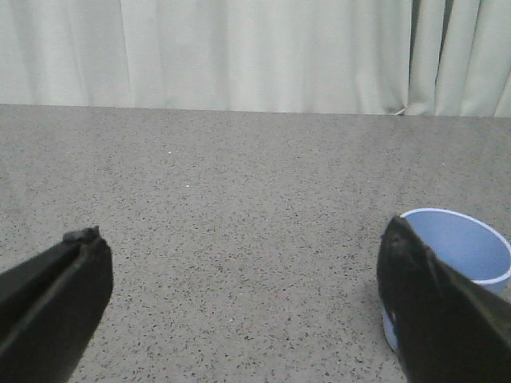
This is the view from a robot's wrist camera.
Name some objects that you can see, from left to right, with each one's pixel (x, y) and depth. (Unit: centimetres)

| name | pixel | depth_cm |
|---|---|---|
| white curtain | [379, 57] | 71.2 |
| blue cup | [467, 244] | 30.3 |

